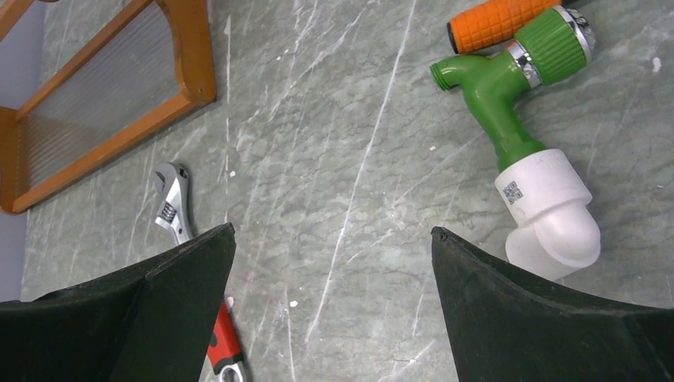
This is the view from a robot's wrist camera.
Q: Which way should I slide the crop box to centre the orange handle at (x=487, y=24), left or right?
(1) left
(2) right
A: 2
Q: From the camera's view, if a tape measure were pulled out from the gripper to reach the green nozzle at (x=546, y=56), which way would it extend, right or left?
(1) right
(2) left
A: 1
Q: From the camera's perspective, if the gripper moves sideways to knock the orange handle aside, is the gripper side closest to the orange handle its left or right?
(1) right
(2) left
A: 1
